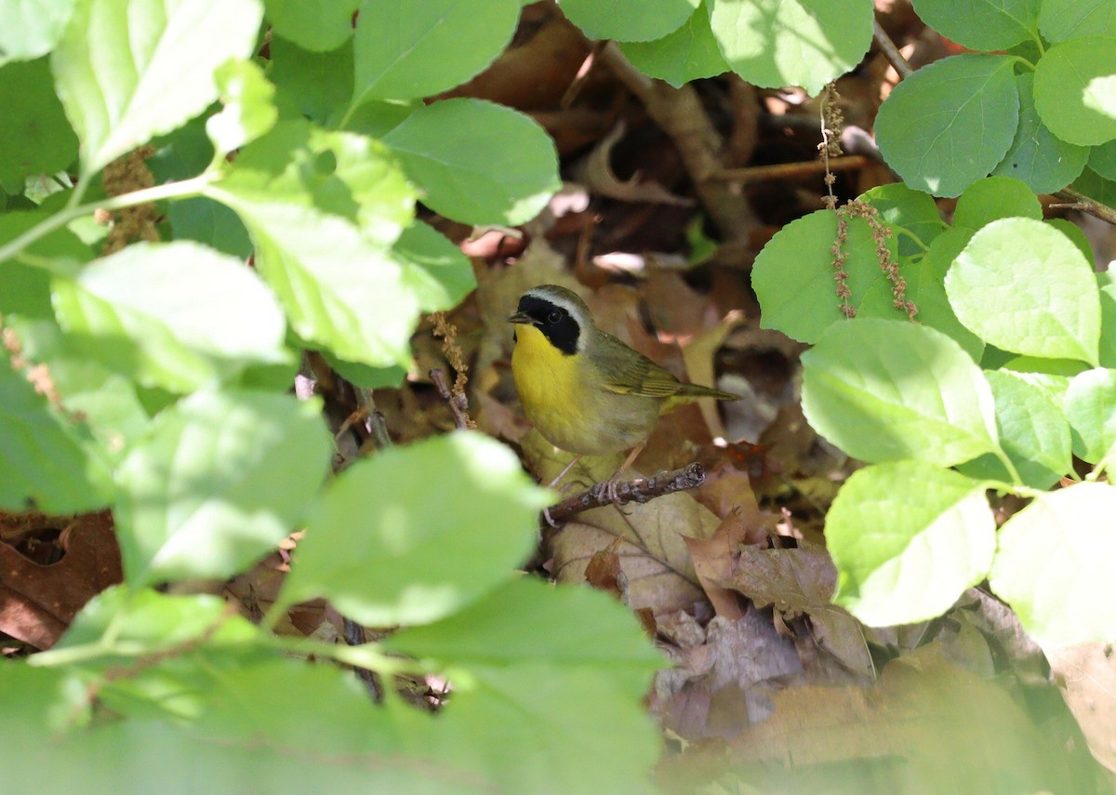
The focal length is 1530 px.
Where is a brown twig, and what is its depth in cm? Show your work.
Pixel: (687, 142)
Edge pixels: (614, 42), (748, 231)
Apparent size = √((748 - 614)² + (231 - 42)²) = 232 px
Actual size ≈ 11.5 cm
Depth = focal length × actual size / apparent size = 1530 × 11.5 / 232 = 75.8 cm
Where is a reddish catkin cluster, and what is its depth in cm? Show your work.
Pixel: (881, 257)
Edge pixels: (844, 205), (911, 322)
Apparent size = √((911 - 844)² + (322 - 205)²) = 135 px
Actual size ≈ 4.5 cm
Depth = focal length × actual size / apparent size = 1530 × 4.5 / 135 = 51.0 cm
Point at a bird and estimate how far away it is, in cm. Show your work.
Pixel: (588, 381)
Edge pixels: (510, 316), (648, 434)
Apparent size = √((648 - 510)² + (434 - 316)²) = 182 px
Actual size ≈ 8.7 cm
Depth = focal length × actual size / apparent size = 1530 × 8.7 / 182 = 73.1 cm
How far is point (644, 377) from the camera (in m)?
0.755
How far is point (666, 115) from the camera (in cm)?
75.7
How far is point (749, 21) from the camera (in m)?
0.485
